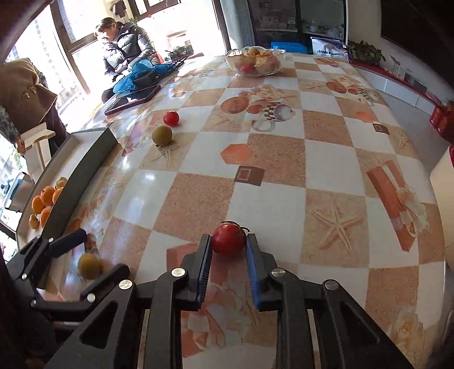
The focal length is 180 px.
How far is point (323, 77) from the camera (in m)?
0.264
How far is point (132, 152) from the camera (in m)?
0.216
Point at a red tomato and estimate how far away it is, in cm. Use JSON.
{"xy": [228, 238], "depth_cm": 11.1}
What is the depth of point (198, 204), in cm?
15.4
